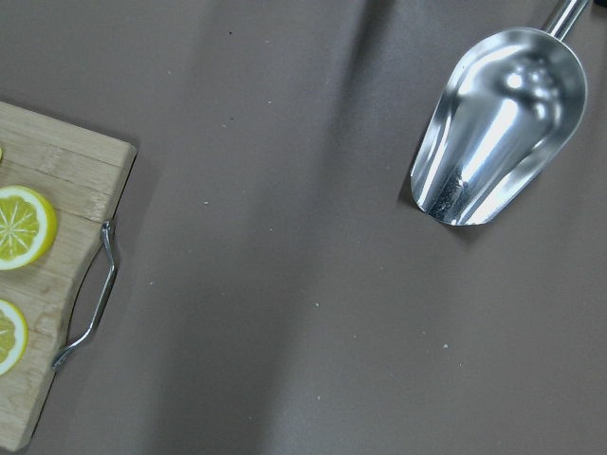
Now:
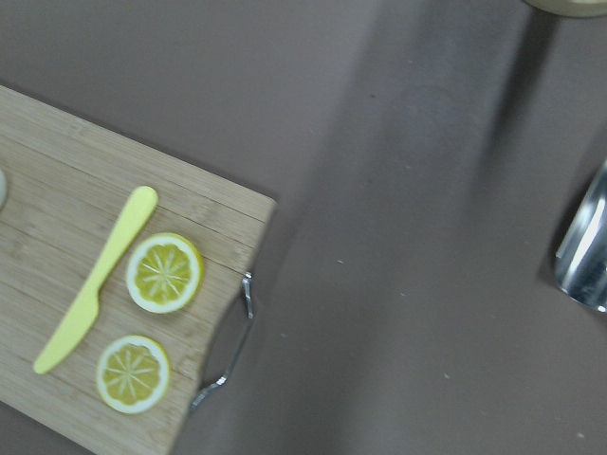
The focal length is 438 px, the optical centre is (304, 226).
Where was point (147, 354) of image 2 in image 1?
[1, 315]
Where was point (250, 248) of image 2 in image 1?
[106, 195]
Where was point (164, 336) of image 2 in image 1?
[18, 296]
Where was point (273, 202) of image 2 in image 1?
[129, 146]
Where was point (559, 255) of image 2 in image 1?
[413, 175]
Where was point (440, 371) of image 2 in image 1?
[312, 302]
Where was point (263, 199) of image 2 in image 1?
[118, 144]
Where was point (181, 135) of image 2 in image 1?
[29, 84]
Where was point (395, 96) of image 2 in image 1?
[252, 31]
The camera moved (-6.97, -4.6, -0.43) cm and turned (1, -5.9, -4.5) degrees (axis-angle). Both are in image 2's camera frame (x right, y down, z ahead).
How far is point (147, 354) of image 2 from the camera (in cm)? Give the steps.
Match in image 1: (1, 315)
Lens distortion: small
With the camera's turn undone = (1, 315) rotated by (-1, 5.9, 4.5) degrees = (57, 296)
Shift in x = 57 - 147 = -90 px
Pixels from centre = 57 - 304 = -247 px
Depth = (focal length * move right - pixels from centre * move ahead) / shift = (438 * (-6.97) - (-247) * (-0.43)) / (-90) = (-3052.86 - 106.21) / (-90) = -3159.07 / (-90) = 35.1 cm
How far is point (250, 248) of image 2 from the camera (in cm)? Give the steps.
Match in image 1: (106, 195)
Lens distortion: small
With the camera's turn undone = (106, 195) rotated by (-1, 5.9, 4.5) degrees = (161, 191)
Shift in x = 161 - 250 = -89 px
Pixels from centre = 161 - 304 = -143 px
Depth = (focal length * move right - pixels from centre * move ahead) / shift = (438 * (-6.97) - (-143) * (-0.43)) / (-89) = (-3052.86 - 61.49) / (-89) = -3114.35 / (-89) = 35.0 cm
